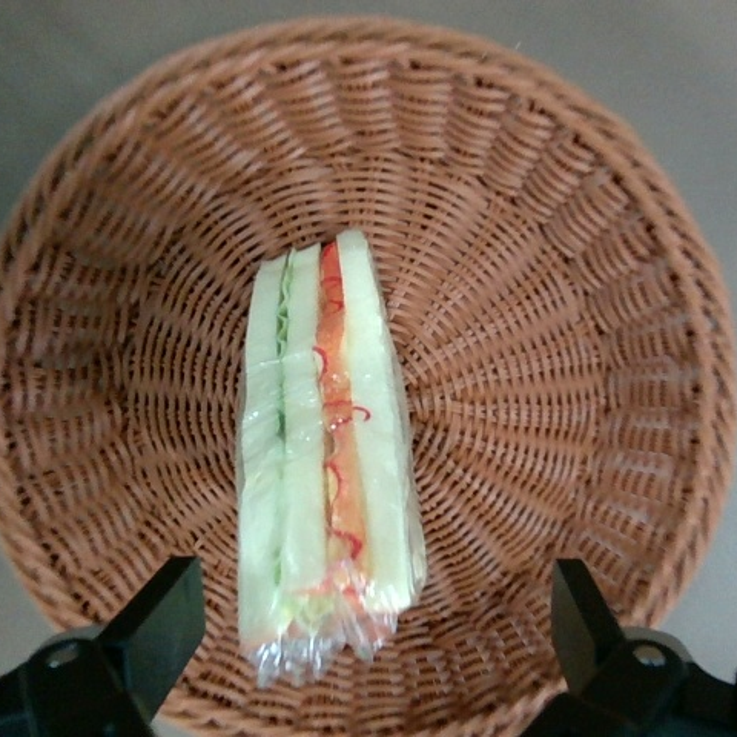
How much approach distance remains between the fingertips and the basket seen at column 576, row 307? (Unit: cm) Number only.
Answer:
11.3
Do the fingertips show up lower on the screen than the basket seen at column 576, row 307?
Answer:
yes
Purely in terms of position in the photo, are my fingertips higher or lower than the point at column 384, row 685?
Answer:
higher
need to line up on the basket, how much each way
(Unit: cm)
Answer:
right by 8.0, up by 6.5
